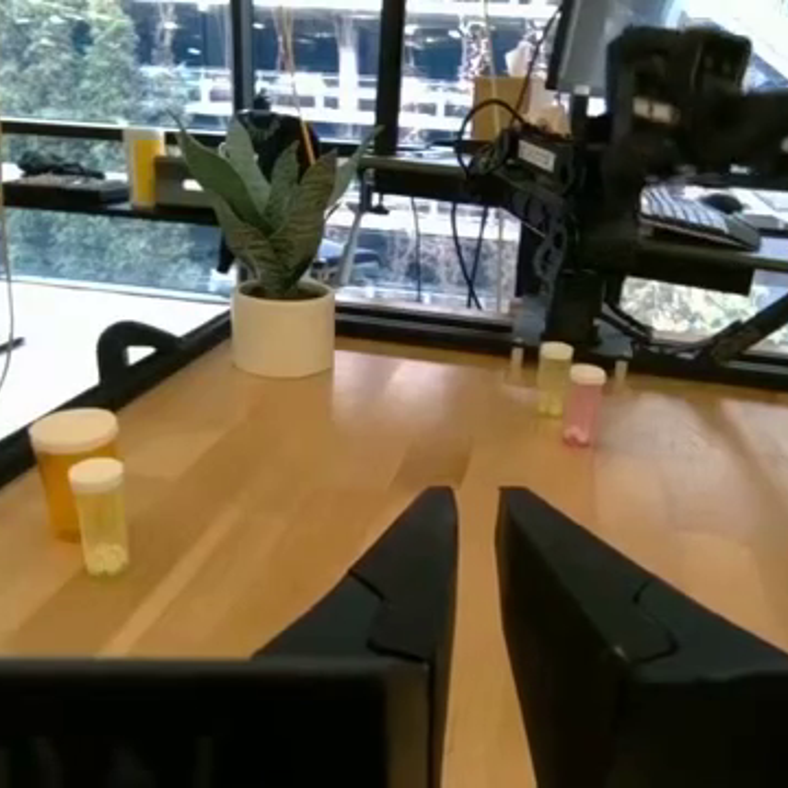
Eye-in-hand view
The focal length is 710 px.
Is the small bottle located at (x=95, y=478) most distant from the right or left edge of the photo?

right

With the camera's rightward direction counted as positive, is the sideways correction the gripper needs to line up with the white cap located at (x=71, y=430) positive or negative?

negative

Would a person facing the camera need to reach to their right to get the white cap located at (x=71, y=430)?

yes

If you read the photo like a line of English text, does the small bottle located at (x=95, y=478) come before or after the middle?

before

